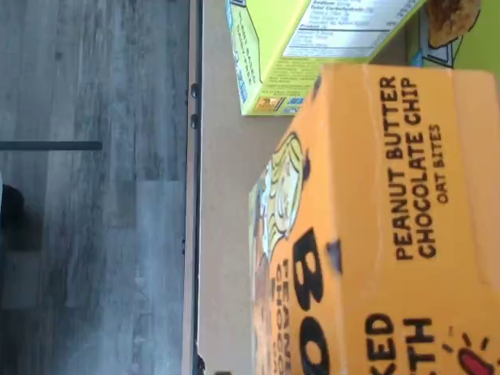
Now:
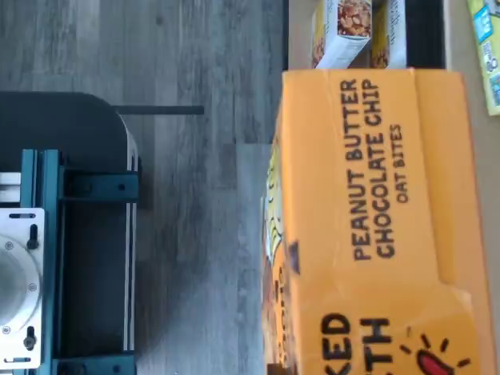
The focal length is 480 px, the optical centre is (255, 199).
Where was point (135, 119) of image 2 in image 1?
[27, 155]
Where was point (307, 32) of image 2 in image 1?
hidden
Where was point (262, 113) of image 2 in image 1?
[164, 149]
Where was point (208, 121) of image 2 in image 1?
[106, 156]
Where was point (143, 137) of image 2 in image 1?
[34, 173]
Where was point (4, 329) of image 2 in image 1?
out of view
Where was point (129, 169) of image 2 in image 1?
out of view
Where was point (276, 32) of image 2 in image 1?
[181, 69]
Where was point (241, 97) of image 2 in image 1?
[142, 133]
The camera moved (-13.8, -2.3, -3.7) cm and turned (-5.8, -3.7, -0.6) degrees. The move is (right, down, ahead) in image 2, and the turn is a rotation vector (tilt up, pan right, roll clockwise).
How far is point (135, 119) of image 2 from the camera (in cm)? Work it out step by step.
Match in image 1: (27, 155)
Lens distortion: small
Without the rotation = (27, 155) rotated by (5.8, 3.7, 0.6) degrees = (62, 105)
Disparity in x = 62 - 135 = -73 px
Pixels from centre = 62 - 255 = -193 px
Depth = (focal length * move right - pixels from centre * move ahead) / disparity = (480 * (-13.8) - (-193) * (-3.7)) / (-73) = (-6624 - 714.1) / (-73) = -7338.1 / (-73) = 100.5 cm
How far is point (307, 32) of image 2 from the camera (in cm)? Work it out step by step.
Match in image 1: hidden, so can't triangulate
Depth ~ 100.3 cm
